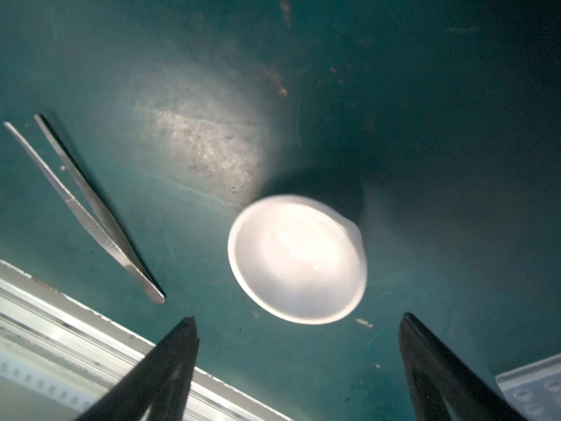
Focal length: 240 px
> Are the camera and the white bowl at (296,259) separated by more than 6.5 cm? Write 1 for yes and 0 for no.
1
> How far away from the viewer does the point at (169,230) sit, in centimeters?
It's roughly 14.3 cm from the lens.
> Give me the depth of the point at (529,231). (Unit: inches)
It's about 4.3 in away.
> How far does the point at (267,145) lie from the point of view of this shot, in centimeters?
Maybe 11.1 cm.
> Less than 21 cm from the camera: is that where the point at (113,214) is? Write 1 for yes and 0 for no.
1
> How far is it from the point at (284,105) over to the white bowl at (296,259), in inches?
approx 2.9 in
